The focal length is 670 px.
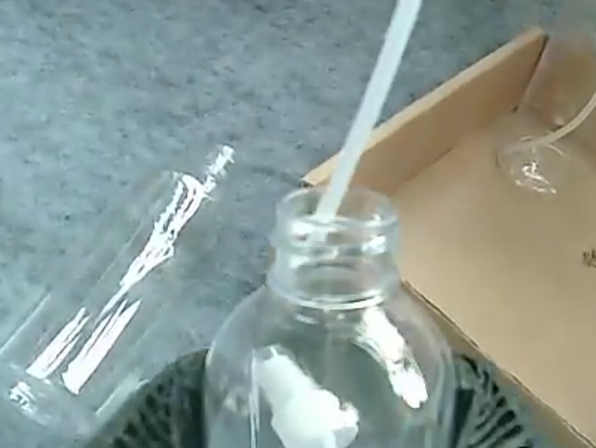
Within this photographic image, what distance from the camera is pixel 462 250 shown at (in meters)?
0.263

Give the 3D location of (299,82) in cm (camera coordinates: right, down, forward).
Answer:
(0.1, -6.7, 31.9)

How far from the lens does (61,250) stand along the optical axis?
0.250 m

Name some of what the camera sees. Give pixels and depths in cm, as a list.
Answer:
- open bottle (330,332): 11.2 cm

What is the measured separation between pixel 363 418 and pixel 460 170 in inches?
7.81

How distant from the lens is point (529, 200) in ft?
0.930

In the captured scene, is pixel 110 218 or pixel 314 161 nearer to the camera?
pixel 110 218

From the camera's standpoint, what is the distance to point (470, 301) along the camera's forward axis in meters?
0.249

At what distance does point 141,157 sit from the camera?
11.10 inches

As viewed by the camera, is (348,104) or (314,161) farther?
(348,104)

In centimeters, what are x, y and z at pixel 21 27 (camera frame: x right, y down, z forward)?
(-12.8, -9.1, 32.7)

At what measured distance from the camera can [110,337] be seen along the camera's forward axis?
23.0 centimetres

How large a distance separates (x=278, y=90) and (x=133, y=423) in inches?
9.23

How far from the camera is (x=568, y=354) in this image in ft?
0.780

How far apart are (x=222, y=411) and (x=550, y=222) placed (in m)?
0.206

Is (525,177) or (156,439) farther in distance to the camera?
(525,177)

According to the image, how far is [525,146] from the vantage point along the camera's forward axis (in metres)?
0.302

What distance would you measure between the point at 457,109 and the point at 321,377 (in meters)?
0.190
